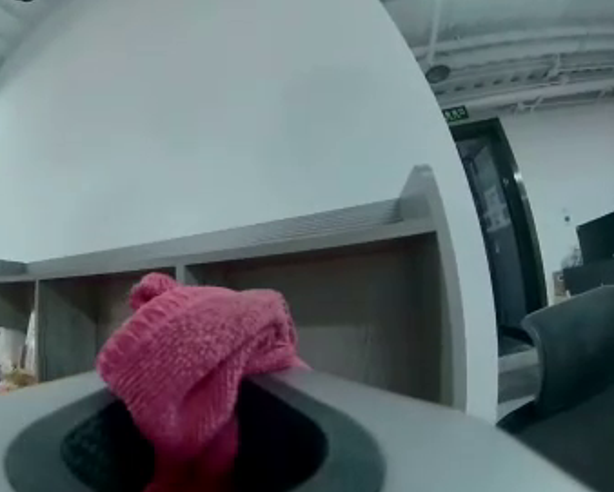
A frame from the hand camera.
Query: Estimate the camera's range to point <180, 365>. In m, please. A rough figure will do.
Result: Around 0.06 meters
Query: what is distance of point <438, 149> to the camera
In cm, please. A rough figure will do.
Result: Around 38 centimeters
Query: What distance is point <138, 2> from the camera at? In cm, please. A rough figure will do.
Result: Around 56 centimeters
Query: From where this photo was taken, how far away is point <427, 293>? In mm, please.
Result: Around 302 millimeters
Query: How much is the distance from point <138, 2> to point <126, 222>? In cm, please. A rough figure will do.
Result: Around 76 centimeters
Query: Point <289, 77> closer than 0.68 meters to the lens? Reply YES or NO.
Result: YES
